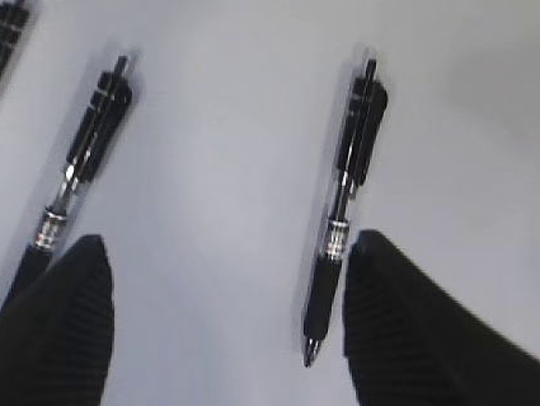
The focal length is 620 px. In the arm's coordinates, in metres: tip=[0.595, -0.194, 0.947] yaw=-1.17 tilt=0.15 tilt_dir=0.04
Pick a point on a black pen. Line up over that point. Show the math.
Black pen: at (111, 98)
Where the gripper would land: (199, 76)
Gap right in the picture ~ -0.038 m
Gap up in the picture ~ -0.007 m
Picture right, in the arm's axes = (cos(yaw), sin(yaw)) = (cos(-1.17), sin(-1.17)) = (0.390, -0.921)
Picture up, in the arm's axes = (-sin(yaw), cos(yaw)) = (0.921, 0.390)
Move = gap right * picture right + gap up * picture up = -0.038 * (0.390, -0.921) + (-0.007) * (0.921, 0.390) = (-0.021, 0.032) m
Goal = tip + move = (0.595, -0.194) + (-0.021, 0.032) = (0.574, -0.162) m
Distance to move = sqrt((-0.021)**2 + 0.032**2) = 0.038 m
Already lined up (within 0.02 m)? 0.038 >= 0.02, so no
